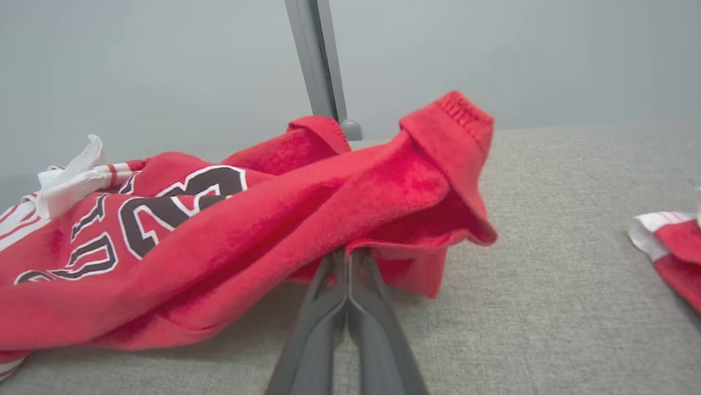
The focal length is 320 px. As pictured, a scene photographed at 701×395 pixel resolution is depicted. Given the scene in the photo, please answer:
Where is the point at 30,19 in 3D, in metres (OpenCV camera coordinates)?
(-0.579, -0.325, 0.557)

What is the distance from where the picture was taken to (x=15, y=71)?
0.626 metres

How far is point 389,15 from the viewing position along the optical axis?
506mm

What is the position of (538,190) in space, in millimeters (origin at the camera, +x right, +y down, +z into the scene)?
(121, -4, 208)

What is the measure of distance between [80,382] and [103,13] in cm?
64.4

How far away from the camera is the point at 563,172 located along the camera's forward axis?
221 mm

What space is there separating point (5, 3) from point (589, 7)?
0.959 m

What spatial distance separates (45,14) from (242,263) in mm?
750

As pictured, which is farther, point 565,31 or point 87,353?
point 565,31

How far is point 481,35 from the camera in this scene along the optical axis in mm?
505

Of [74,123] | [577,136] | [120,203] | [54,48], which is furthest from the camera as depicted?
[74,123]

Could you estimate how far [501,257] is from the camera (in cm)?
16.6

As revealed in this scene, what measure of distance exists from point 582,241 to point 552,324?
0.060 m

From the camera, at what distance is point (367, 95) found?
23.16 inches

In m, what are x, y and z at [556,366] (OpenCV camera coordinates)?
(0.079, 0.065, 0.118)

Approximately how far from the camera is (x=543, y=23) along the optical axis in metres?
0.483

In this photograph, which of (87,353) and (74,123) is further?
(74,123)

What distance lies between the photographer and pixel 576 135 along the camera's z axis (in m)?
0.264

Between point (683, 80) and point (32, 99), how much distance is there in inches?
47.96

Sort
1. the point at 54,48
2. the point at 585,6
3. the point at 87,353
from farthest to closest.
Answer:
the point at 54,48
the point at 585,6
the point at 87,353

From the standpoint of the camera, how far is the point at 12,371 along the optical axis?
0.473ft

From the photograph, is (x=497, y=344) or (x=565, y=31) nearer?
(x=497, y=344)
